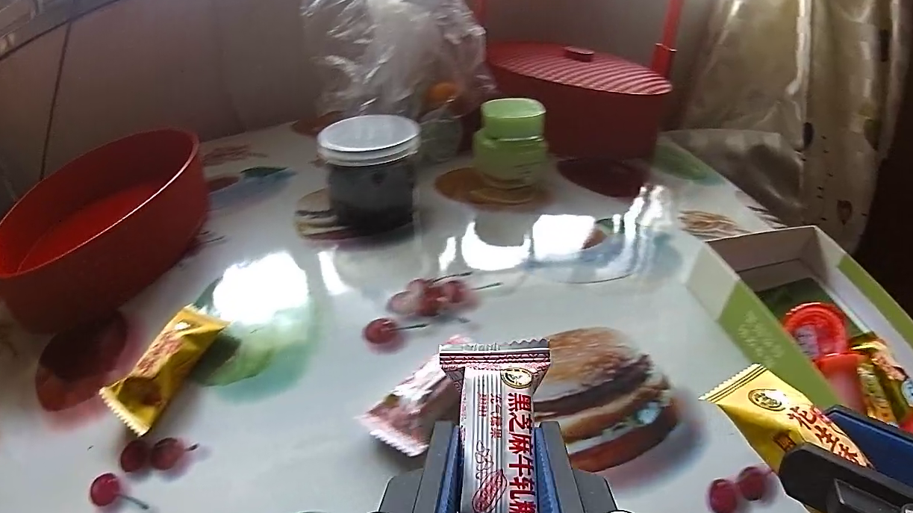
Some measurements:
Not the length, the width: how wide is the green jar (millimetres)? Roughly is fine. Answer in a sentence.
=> I'd say 59 mm.
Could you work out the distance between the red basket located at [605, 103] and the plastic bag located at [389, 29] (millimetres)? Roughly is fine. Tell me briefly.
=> ~206 mm
